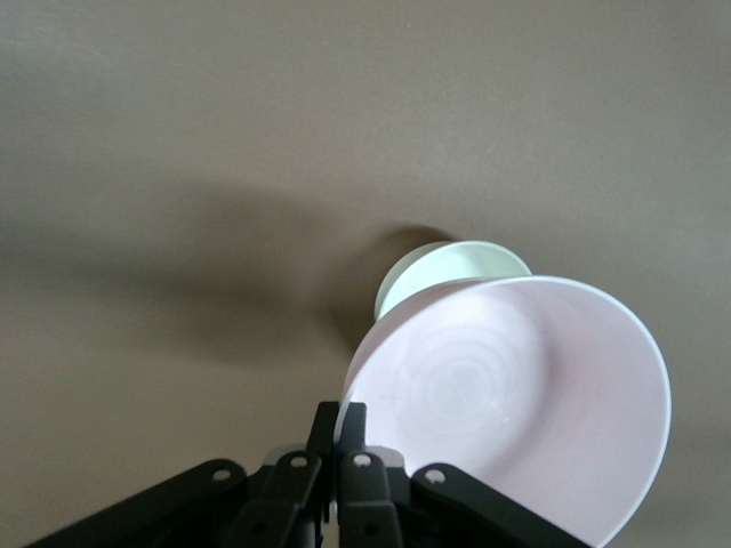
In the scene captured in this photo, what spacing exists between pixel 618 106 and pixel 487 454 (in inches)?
10.44

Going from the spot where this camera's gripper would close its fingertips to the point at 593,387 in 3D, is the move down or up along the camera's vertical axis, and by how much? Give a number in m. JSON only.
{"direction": "up", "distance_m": 0.020}

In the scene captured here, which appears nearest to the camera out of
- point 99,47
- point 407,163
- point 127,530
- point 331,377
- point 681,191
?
point 127,530

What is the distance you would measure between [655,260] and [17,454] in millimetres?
487

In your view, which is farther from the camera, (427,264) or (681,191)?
(681,191)

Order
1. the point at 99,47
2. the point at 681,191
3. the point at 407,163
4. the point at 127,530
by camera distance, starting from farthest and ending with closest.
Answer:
the point at 681,191 > the point at 407,163 > the point at 99,47 > the point at 127,530

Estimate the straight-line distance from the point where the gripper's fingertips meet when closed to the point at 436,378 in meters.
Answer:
0.049

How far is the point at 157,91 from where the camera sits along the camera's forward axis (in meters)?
0.243

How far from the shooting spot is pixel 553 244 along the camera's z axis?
1.095ft

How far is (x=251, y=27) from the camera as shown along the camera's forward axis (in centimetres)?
24.5

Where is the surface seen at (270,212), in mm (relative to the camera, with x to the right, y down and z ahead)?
(-62, -41, 277)

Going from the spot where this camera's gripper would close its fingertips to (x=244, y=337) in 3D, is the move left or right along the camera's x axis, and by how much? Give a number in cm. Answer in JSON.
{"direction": "left", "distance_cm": 7.3}

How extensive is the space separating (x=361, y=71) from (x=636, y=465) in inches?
9.49

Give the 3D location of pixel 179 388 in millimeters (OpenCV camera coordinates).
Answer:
(-128, 74, 297)

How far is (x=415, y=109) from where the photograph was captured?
0.916 ft

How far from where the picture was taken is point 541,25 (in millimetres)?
283

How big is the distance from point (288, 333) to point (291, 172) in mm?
108

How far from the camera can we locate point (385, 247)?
302 mm

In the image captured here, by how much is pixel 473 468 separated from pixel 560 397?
0.162 ft

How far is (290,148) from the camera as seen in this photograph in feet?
0.881

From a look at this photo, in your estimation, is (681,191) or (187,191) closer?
(187,191)

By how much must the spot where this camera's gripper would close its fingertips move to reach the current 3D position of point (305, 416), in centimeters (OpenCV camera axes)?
(-3.7, 3.9, 16.2)

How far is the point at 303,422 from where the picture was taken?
32.7 cm

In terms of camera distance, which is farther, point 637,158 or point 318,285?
point 637,158

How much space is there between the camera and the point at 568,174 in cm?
31.9

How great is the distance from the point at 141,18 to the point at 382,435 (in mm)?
243

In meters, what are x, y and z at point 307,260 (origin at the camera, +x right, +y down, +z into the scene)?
(-0.040, -0.012, 0.292)
